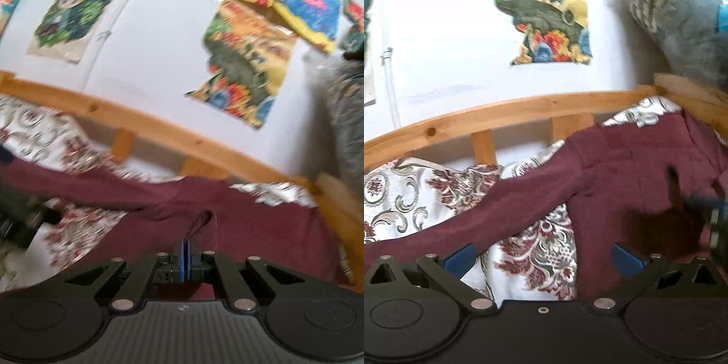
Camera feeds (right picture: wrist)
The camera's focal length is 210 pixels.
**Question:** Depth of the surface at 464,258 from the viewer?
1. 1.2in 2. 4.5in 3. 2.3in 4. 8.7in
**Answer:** 2

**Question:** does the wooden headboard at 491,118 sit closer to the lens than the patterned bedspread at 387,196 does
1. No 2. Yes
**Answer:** 1

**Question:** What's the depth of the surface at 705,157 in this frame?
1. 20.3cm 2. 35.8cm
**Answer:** 2

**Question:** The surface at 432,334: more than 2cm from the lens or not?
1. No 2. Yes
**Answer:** 2

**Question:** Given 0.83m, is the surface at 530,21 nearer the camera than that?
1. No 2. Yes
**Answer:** 2

